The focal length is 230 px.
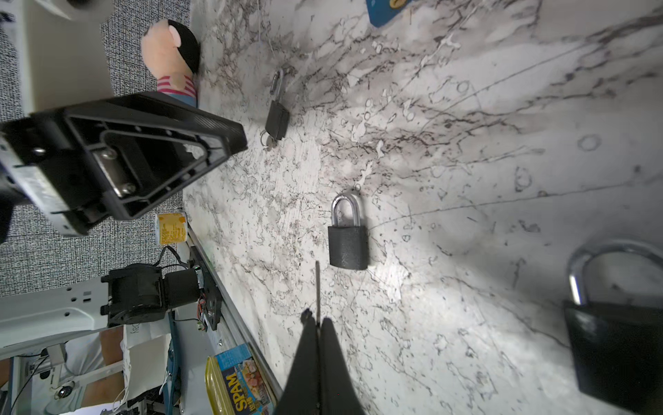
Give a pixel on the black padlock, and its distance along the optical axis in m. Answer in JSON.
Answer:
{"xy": [348, 239], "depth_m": 0.161}

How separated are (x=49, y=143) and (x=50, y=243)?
67.9 centimetres

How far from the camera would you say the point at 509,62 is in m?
0.102

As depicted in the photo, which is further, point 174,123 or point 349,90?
point 349,90

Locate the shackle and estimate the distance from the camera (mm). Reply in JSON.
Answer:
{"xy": [334, 214], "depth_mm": 179}

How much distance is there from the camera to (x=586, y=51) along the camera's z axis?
3.37 inches

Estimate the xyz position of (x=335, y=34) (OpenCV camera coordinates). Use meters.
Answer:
(0.011, -0.122, 0.184)

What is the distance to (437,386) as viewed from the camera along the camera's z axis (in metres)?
0.128

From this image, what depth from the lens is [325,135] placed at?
19.5 centimetres

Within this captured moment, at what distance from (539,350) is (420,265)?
5.6 cm

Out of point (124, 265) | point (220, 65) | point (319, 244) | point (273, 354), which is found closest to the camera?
point (319, 244)

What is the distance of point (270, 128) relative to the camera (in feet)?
0.787

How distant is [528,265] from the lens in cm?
9.9

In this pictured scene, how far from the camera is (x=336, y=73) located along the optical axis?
0.602ft

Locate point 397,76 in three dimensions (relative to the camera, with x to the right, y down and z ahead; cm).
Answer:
(4.7, -7.1, 14.4)

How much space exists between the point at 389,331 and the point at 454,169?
10.3cm

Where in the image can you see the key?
[318, 287]

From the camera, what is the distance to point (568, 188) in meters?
0.090

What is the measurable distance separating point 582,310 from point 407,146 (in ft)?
0.317
